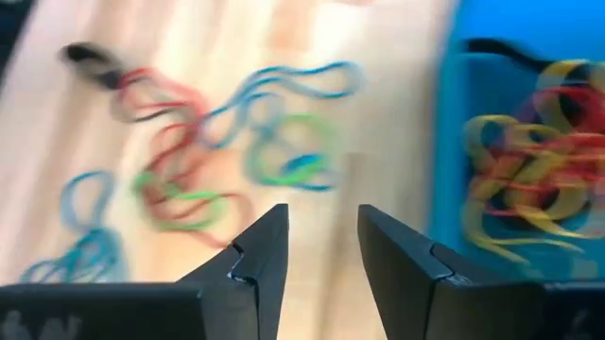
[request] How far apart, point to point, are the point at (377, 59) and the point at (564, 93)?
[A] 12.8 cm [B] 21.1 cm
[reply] A
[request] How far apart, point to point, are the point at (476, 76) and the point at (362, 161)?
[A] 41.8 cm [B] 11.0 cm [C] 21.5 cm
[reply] B
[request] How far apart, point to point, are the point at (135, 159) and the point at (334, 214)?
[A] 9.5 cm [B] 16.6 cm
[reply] B
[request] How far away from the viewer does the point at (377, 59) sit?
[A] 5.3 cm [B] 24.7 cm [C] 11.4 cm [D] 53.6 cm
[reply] B
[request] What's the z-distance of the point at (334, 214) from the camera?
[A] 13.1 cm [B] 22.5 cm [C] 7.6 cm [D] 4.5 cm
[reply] B
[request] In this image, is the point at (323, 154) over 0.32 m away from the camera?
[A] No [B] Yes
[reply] A
